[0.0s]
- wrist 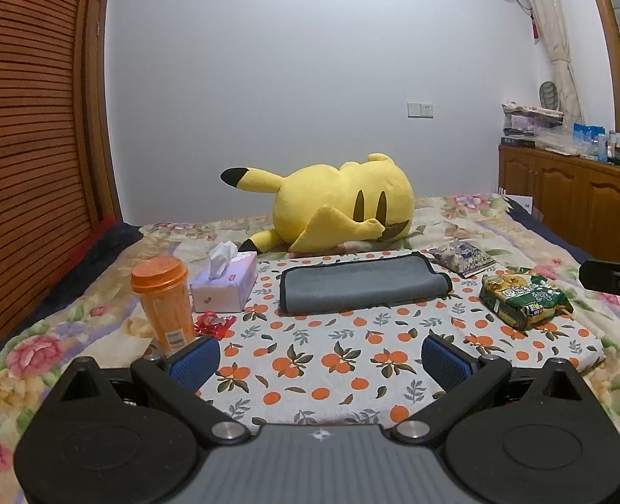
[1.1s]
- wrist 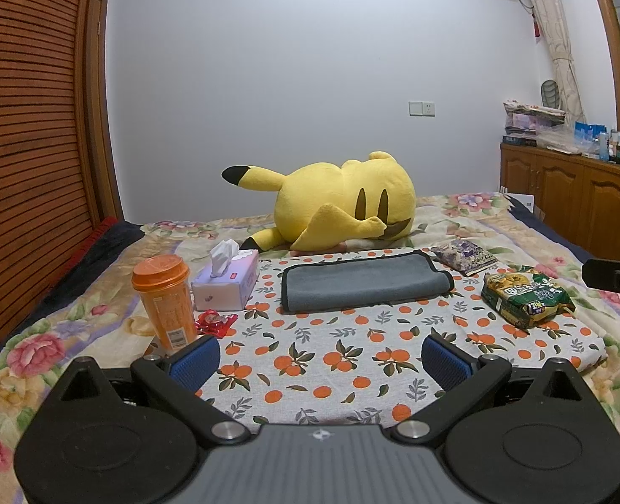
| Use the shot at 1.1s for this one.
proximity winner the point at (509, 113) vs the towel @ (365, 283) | the towel @ (365, 283) |
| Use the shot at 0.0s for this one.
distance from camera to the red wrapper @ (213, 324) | 46.8 cm |
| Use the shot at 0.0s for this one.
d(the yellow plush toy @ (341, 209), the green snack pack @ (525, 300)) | 50.2 cm |
